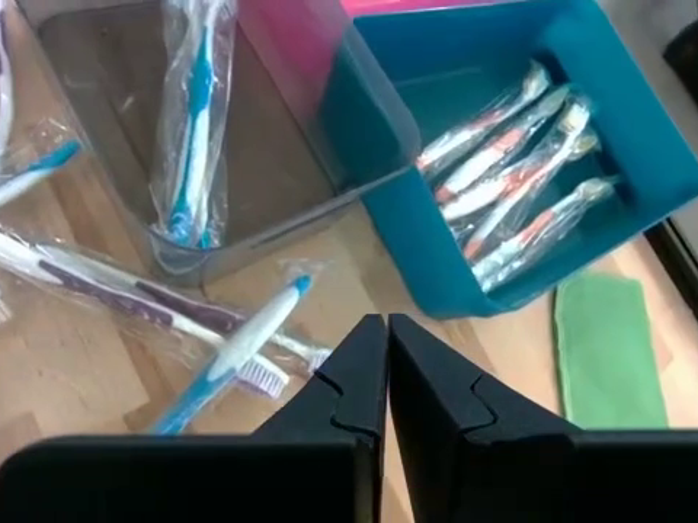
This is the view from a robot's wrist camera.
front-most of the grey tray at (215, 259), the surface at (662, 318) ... the grey tray at (215, 259)
